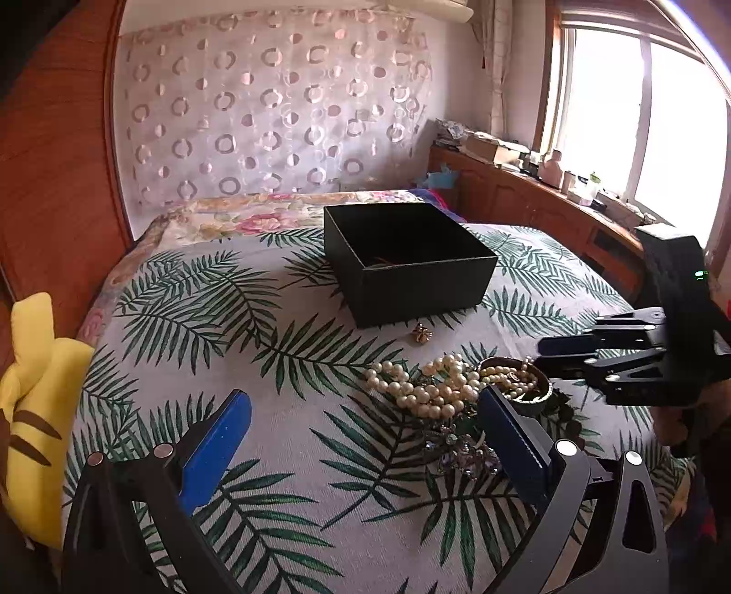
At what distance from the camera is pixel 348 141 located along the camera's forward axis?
180.7cm

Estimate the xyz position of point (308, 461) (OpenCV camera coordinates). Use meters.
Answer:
(-0.032, 0.085, 0.140)

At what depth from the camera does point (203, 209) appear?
3.573ft

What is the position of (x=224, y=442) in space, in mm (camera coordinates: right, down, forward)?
(-49, 46, 81)

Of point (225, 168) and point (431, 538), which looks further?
point (225, 168)

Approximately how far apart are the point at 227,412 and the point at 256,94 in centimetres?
207.9

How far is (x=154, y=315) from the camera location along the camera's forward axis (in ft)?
0.70

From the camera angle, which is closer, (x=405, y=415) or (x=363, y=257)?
(x=405, y=415)

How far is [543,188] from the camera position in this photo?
118.7 cm

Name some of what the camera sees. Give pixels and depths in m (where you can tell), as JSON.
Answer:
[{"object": "yellow plush toy", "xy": [32, 411]}, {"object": "wide bangle", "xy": [520, 379]}, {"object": "floral bed cover", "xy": [256, 215], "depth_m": 1.114}, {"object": "small gold ornament", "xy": [421, 332], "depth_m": 0.219}, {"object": "black open box", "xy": [407, 265], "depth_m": 0.196}]

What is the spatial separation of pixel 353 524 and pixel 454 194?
2.06 meters

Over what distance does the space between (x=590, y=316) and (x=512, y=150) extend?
1.73 meters

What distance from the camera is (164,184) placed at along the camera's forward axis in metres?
1.50

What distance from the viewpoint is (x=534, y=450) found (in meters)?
0.07

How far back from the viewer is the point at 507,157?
4.823 ft

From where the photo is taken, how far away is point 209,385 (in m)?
0.17

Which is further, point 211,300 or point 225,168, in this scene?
point 225,168

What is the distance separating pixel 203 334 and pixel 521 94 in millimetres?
2397
